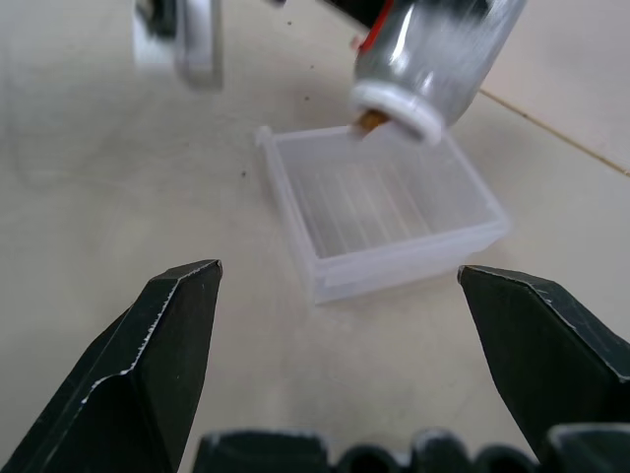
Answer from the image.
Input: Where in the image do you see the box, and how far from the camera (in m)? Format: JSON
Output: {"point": [383, 212], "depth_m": 0.235}
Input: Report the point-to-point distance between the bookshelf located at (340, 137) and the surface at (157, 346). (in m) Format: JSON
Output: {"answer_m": null}
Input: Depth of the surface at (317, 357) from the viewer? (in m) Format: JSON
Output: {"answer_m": 0.178}
